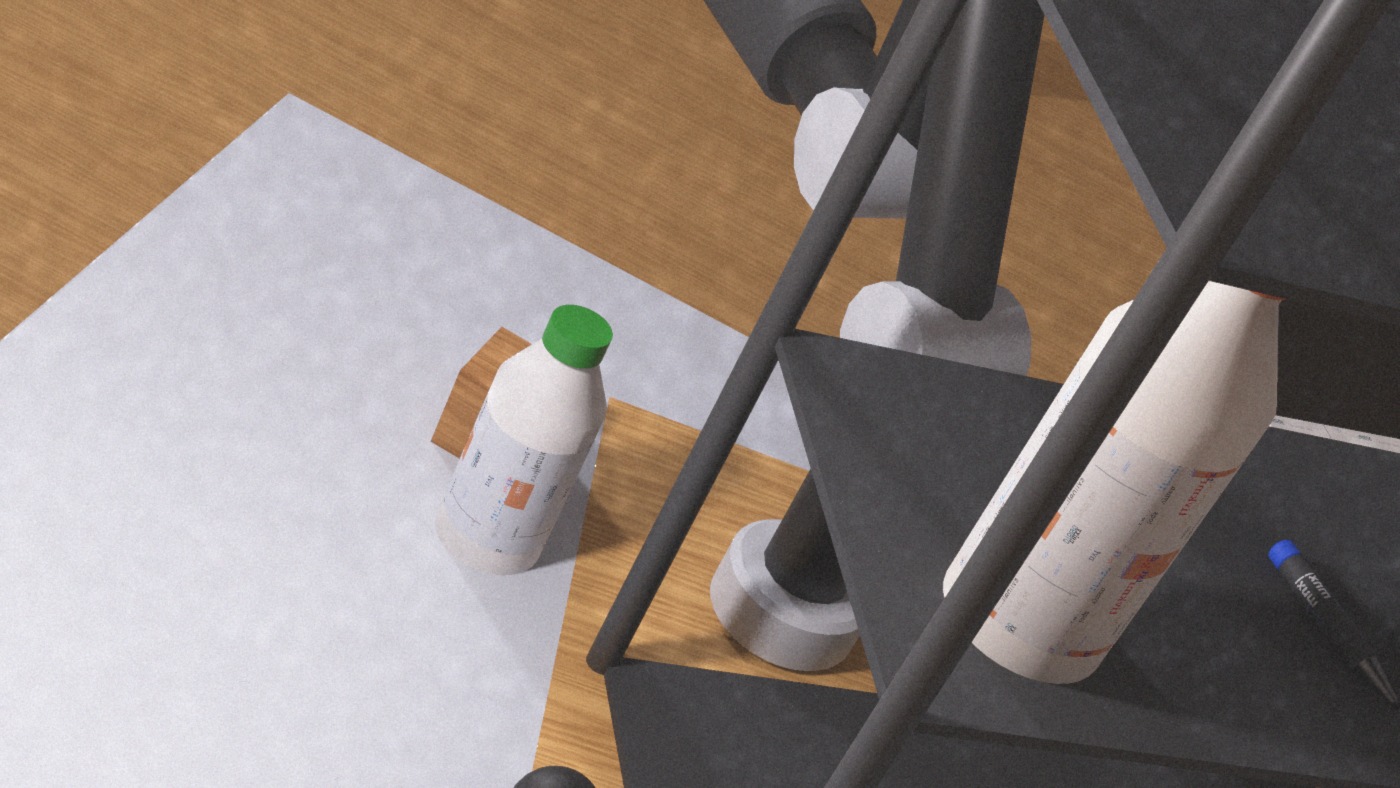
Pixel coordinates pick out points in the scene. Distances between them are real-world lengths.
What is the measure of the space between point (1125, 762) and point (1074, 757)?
3.1 centimetres

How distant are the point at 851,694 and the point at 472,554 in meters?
0.201

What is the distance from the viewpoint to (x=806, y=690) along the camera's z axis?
1093mm

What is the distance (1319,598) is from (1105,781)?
9.50 inches

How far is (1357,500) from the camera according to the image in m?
1.010

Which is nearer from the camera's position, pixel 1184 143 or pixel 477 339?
pixel 1184 143

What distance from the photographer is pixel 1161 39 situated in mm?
776

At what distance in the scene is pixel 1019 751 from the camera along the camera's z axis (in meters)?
1.119

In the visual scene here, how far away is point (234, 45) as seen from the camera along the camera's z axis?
3.018 metres

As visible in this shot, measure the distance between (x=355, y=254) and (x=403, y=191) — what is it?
0.255 feet

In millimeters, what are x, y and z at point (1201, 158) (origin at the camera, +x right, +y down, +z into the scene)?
(161, -76, 715)

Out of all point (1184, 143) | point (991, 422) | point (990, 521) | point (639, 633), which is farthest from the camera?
point (639, 633)

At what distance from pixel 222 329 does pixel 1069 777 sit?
48.7 centimetres

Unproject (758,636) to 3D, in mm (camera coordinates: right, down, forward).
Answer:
(29, 119, 1096)

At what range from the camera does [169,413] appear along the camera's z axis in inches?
42.49

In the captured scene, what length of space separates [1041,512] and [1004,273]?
266.8 centimetres

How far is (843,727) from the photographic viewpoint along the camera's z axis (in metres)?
1.083

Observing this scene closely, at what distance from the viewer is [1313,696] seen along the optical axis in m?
0.883

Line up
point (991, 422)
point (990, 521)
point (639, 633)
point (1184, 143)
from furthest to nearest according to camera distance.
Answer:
point (639, 633), point (991, 422), point (990, 521), point (1184, 143)

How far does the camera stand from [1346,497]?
3.308 feet

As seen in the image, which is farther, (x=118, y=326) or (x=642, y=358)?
(x=642, y=358)

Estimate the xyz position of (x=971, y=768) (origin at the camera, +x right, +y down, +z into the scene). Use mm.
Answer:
(134, 185, 1096)

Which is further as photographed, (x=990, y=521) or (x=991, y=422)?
(x=991, y=422)
